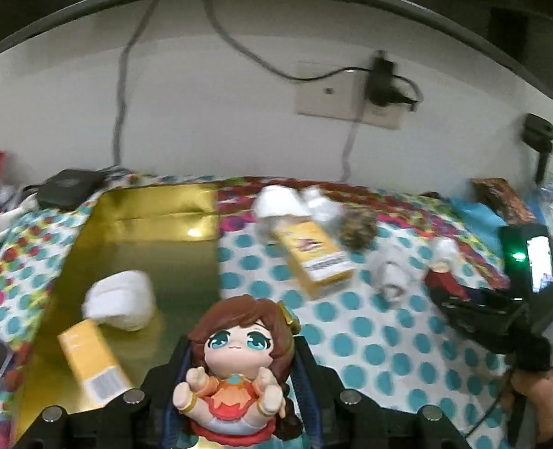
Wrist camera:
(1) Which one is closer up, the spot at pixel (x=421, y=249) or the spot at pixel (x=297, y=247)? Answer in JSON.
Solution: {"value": "spot at pixel (x=297, y=247)"}
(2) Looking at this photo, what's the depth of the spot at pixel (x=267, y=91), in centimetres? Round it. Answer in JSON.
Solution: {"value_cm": 40}
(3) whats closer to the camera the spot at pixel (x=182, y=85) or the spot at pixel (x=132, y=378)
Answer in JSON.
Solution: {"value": "spot at pixel (x=132, y=378)"}
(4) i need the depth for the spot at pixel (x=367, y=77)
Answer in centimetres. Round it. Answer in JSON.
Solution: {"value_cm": 38}
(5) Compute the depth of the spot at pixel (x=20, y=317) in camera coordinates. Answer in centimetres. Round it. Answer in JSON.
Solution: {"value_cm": 21}
